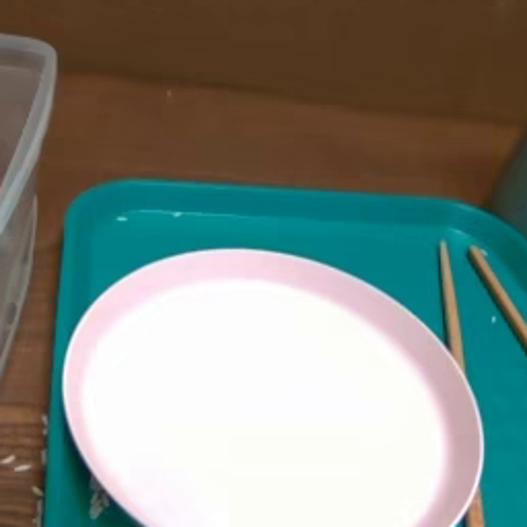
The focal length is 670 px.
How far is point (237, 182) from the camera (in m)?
0.48
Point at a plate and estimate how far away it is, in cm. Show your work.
Pixel: (272, 412)
Opposite edges: (80, 321), (461, 511)
Span in the image = √((461 − 80)² + (511 − 321)²) = 426 px
Actual span ≈ 18.1 cm
Depth = focal length × actual span / span in the image = 670 × 18.1 / 426 = 28.5 cm
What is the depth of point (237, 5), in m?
0.57
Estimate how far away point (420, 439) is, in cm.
30.7
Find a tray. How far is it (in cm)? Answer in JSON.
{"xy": [138, 221], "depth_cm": 41.6}
